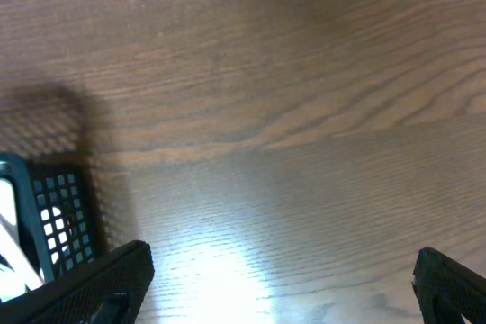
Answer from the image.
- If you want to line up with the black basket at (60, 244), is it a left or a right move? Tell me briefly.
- Confirmed: left.
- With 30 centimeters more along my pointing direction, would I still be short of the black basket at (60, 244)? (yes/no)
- No
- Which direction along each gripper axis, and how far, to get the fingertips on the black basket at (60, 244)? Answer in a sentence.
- It's 18.8 centimeters to the left, 9.6 centimeters down and 12.1 centimeters forward in the gripper's frame.
